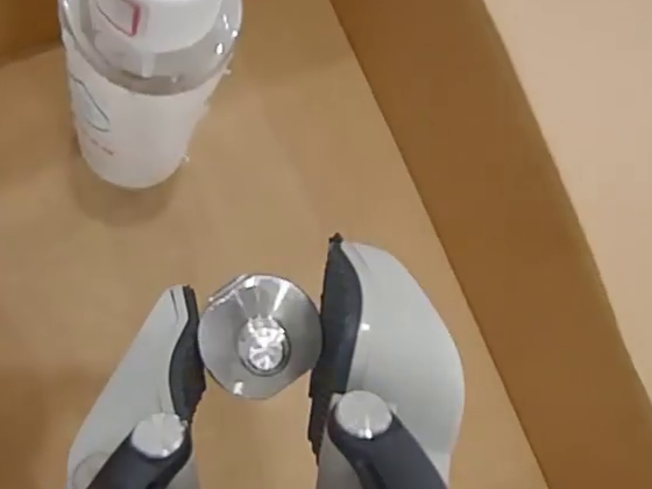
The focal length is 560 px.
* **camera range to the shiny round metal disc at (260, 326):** 0.114 m
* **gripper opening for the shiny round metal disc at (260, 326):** 0.026 m
